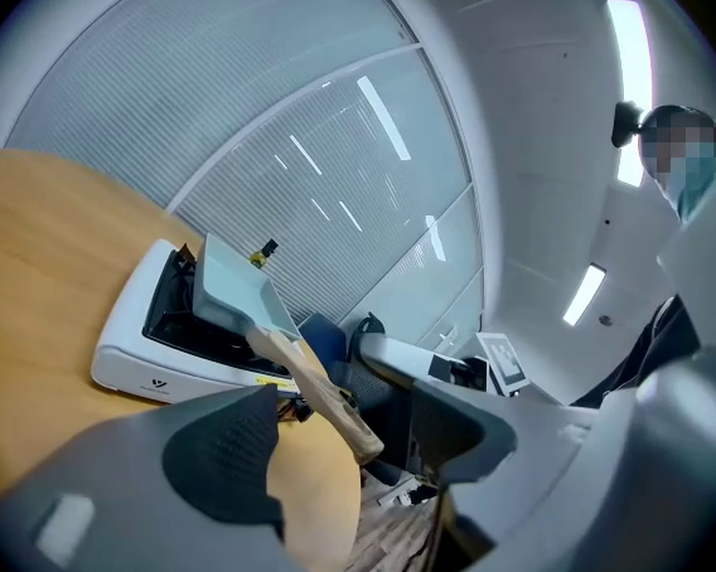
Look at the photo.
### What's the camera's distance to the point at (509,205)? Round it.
1.9 meters.

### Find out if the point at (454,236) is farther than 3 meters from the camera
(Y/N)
N.

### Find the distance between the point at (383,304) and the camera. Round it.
1.4 meters.

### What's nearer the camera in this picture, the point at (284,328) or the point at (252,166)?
The point at (284,328).

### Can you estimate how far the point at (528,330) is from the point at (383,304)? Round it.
3.5 meters.

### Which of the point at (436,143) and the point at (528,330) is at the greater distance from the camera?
The point at (528,330).

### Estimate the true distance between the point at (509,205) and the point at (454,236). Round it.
1.2 meters.

